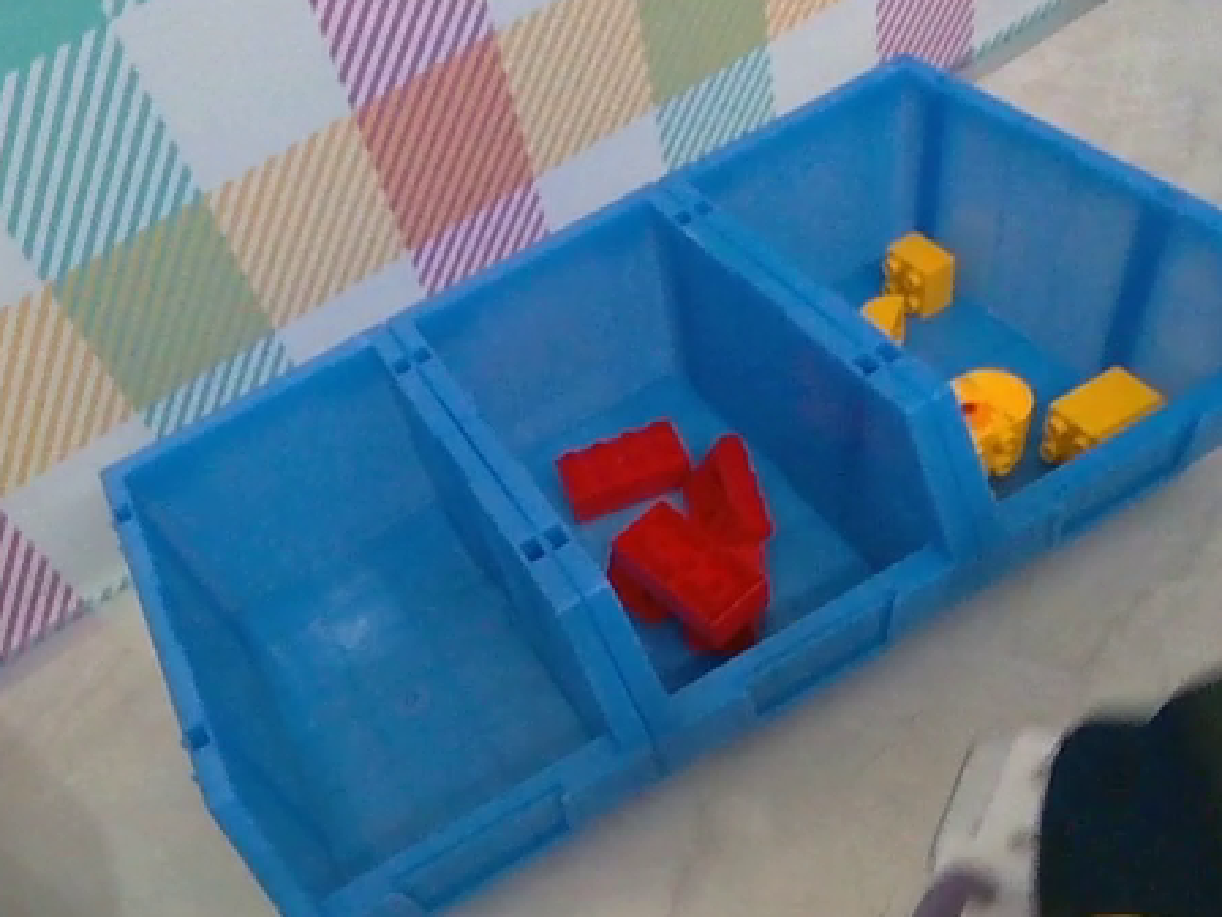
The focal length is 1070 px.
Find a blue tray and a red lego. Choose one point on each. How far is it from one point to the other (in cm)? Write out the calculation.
Blue tray: pixel (417, 689), depth: about 51.5 cm
Red lego: pixel (630, 466), depth: about 54.1 cm
Gap in the image plane: about 15.2 cm
Depth gap = 54.1 - 51.5 = 2.6 cm
Distance = sqrt(gap in the image plane^2 + depth gap^2) = sqrt(15.2^2 + 2.6^2) = 15.4 cm
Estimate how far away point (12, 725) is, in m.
0.57
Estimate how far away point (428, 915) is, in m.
0.42
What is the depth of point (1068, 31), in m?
0.72
